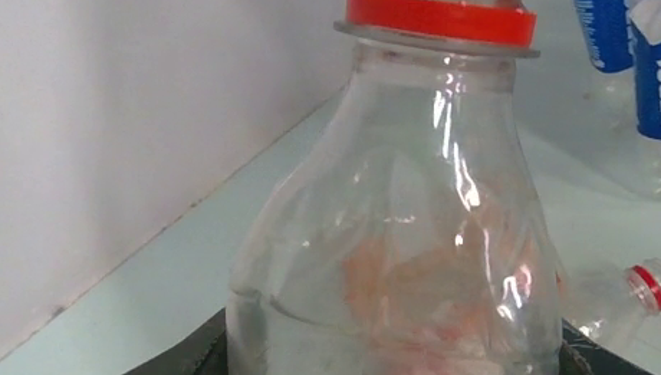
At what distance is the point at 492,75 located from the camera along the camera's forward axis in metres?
0.089

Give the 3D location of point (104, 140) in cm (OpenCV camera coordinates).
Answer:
(-22.0, -4.5, 64.2)

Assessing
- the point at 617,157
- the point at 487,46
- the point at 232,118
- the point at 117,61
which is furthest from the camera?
the point at 232,118

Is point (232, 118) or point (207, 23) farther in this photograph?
point (232, 118)

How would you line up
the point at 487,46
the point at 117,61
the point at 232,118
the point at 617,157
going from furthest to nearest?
the point at 232,118
the point at 117,61
the point at 617,157
the point at 487,46

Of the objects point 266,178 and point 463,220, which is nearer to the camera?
point 463,220

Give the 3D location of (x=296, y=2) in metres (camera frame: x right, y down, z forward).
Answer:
(-0.034, -0.199, 0.693)

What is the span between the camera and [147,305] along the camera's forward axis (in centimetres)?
60.4

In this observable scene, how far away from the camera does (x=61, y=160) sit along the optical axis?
2.061ft

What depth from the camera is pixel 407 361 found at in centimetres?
8.9

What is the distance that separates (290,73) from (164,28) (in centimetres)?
14.5

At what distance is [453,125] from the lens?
0.294 ft

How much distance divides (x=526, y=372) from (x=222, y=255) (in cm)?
53.5

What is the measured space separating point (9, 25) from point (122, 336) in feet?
0.942

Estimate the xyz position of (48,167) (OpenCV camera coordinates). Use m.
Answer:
(-0.266, -0.017, 0.625)

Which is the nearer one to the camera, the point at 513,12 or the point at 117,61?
the point at 513,12

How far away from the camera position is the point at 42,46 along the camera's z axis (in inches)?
23.17

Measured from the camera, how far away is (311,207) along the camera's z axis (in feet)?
0.315

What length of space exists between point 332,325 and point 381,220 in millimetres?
17

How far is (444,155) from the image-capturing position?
0.090 m

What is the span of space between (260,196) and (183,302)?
0.132 metres

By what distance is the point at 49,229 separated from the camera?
0.645 meters

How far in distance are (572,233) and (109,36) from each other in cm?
45.4
